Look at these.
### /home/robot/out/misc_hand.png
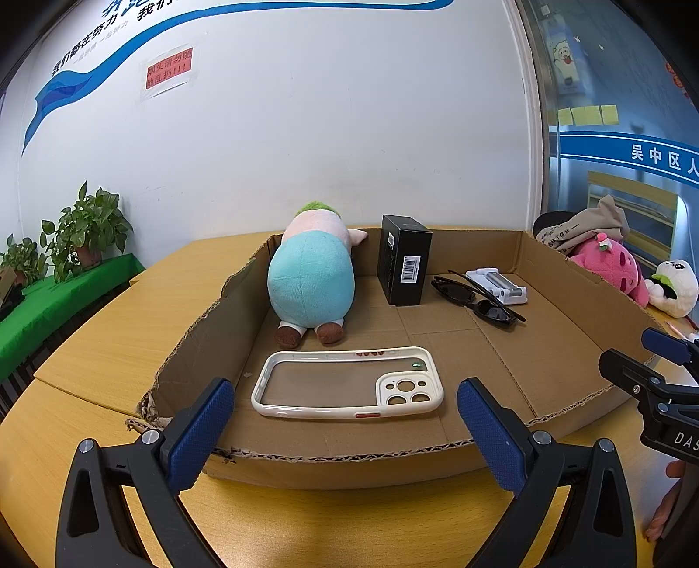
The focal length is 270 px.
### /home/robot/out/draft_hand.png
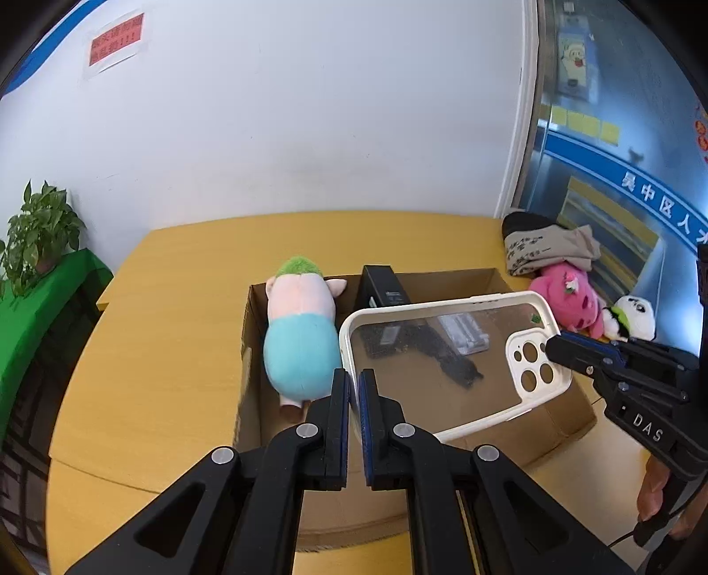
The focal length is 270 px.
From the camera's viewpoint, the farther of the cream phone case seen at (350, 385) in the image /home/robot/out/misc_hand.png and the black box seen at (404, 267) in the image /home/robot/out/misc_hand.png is the black box.
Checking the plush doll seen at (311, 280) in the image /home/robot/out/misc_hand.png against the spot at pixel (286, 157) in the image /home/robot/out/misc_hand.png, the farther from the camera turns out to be the spot at pixel (286, 157) in the image /home/robot/out/misc_hand.png.
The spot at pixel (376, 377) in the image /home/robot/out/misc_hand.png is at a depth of 23 cm.
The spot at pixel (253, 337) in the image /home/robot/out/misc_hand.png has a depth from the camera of 28 cm.
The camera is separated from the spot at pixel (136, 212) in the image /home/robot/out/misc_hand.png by 82 cm.
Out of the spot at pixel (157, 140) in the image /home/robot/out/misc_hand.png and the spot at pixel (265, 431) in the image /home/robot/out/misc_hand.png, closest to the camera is the spot at pixel (265, 431) in the image /home/robot/out/misc_hand.png.
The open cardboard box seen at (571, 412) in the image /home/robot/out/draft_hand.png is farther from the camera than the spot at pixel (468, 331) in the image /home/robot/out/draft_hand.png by 13 cm.
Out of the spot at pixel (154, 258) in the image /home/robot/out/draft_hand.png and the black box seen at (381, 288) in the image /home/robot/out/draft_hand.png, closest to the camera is the black box seen at (381, 288) in the image /home/robot/out/draft_hand.png.
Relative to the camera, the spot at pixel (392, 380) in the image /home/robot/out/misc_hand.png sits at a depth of 22 cm.
